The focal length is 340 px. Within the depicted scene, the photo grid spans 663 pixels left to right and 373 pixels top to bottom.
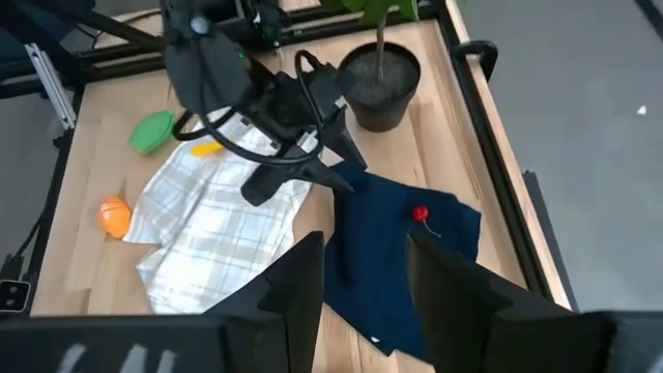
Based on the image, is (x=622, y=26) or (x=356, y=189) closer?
(x=356, y=189)

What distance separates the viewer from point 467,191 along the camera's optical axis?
0.502 metres

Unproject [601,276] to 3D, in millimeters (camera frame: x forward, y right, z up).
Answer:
(1179, 932, -319)

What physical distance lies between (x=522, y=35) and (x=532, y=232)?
1.574 meters

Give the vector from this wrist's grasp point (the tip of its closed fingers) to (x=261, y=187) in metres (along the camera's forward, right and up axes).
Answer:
(0.211, -0.084, 0.018)

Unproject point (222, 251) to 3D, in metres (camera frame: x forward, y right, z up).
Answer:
(0.489, -0.169, -0.095)

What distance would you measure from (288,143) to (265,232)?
177 millimetres

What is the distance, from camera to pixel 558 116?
1.447 metres

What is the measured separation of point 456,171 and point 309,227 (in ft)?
0.791

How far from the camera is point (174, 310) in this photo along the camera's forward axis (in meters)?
0.465

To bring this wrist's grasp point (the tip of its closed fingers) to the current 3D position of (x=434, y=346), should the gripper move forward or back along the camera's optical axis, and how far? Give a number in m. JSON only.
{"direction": "back", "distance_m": 0.025}

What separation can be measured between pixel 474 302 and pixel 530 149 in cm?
155.9

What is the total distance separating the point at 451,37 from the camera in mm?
608

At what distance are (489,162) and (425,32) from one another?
291 millimetres

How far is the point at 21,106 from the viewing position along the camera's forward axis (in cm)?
188.3

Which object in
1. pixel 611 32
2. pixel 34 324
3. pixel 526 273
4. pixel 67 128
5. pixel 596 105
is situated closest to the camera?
pixel 34 324

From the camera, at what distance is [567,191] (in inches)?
51.75

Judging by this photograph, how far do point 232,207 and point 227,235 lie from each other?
0.146ft

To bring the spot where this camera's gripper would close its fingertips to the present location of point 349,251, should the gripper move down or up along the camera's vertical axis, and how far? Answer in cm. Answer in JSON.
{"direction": "down", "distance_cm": 6.9}

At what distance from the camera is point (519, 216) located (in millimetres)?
465

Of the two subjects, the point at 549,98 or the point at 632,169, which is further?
the point at 549,98

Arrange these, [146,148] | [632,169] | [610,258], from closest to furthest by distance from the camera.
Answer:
1. [146,148]
2. [610,258]
3. [632,169]

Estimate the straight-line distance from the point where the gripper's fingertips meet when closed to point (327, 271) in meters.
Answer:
0.362

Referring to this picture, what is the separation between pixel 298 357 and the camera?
0.224 ft

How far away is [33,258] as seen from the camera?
543mm

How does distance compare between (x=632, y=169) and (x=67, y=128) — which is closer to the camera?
(x=67, y=128)

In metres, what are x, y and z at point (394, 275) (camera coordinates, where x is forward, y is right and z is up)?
(0.454, 0.075, -0.120)
